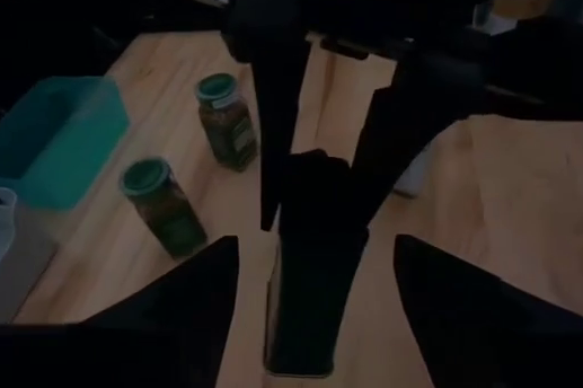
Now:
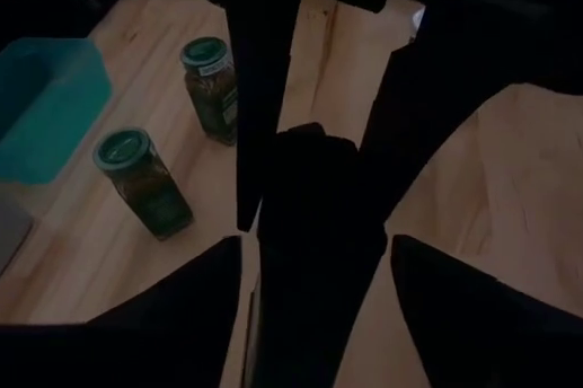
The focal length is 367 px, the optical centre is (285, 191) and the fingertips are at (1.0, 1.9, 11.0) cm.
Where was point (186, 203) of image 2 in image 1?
[201, 226]
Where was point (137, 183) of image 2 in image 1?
[157, 207]
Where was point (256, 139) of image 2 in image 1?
[274, 158]
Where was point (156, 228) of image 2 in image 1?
[173, 249]
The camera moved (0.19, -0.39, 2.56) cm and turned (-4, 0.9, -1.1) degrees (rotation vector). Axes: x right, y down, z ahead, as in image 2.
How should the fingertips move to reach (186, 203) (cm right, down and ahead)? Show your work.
Same point in image 1: (201, 226)
Lens distortion: small
Without the rotation = (201, 226) rotated by (4, -0.9, 1.1) degrees = (195, 199)
Disparity in x = 195 − 186 = 9 px, too small to triangulate
Depth ≈ 34.4 cm
Right of the camera = (x − centre x) × depth ÷ focal length = (186 − 285) × 34.4 ÷ 367 = -9.3 cm
Down from the camera = (y − centre y) × depth ÷ focal length = (203 − 191) × 34.4 ÷ 367 = 1.1 cm
From the fingertips = (right, down, depth) − fingertips = (-9.3, 1.1, 34.4) − (1.0, 1.9, 11.0) = (-10.3, -0.8, 23.4) cm
Between the fingers? no
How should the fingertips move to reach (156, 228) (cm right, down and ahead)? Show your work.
Same point in image 1: (173, 249)
Lens distortion: small
Without the rotation = (173, 249) rotated by (4, -0.9, 1.1) degrees = (167, 221)
Disparity in x = 167 − 156 = 11 px
Pixels from centre = 167 − 285 = -118 px
Depth = (focal length × move right − pixels from centre × move ahead) ÷ disparity = (367 × 0.19 − (-118) × 2.56) ÷ 11 = (69.73 − (-302.08)) ÷ 11 = 371.81 ÷ 11 = 33.8 cm
Right of the camera = (x − centre x) × depth ÷ focal length = (156 − 285) × 33.8 ÷ 367 = -11.9 cm
Down from the camera = (y − centre y) × depth ÷ focal length = (228 − 191) × 33.8 ÷ 367 = 3.4 cm
From the fingertips = (right, down, depth) − fingertips = (-11.9, 3.4, 33.8) − (1.0, 1.9, 11.0) = (-12.9, 1.5, 22.8) cm
Between the fingers? no
